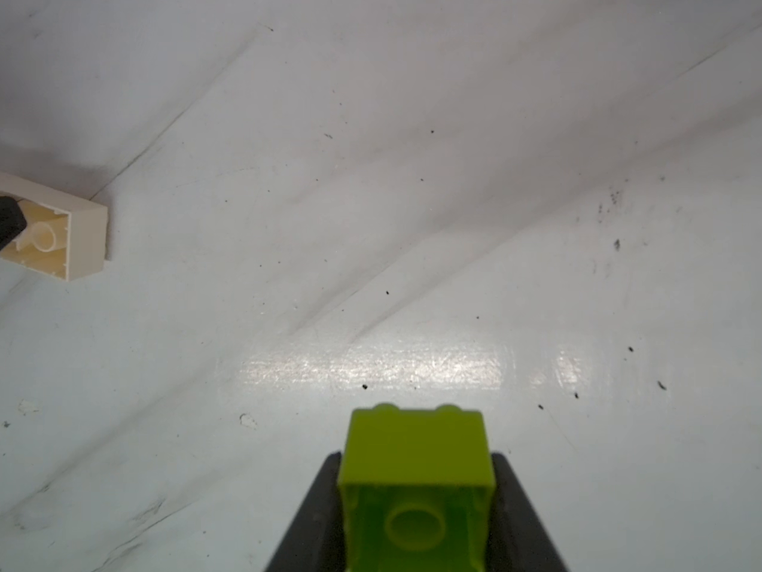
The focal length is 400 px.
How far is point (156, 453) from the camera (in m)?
0.23
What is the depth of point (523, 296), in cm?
17.9
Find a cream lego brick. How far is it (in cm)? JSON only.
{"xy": [61, 245], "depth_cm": 18.0}
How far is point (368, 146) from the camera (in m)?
0.17
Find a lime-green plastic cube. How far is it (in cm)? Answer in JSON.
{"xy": [415, 472], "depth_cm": 8.2}
